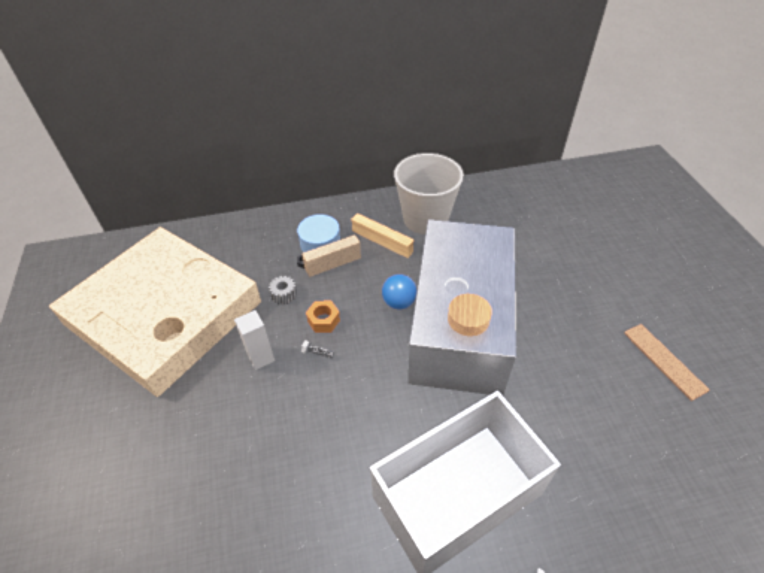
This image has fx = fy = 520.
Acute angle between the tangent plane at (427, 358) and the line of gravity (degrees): 0
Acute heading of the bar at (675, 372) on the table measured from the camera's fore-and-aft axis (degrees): 26
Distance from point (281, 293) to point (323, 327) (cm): 6.8
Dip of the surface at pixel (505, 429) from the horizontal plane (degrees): 90
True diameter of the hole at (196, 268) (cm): 3.2
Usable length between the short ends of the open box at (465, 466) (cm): 12.4
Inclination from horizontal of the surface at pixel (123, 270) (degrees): 0
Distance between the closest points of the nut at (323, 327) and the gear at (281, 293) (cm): 3.1
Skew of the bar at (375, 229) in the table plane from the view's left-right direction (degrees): 35
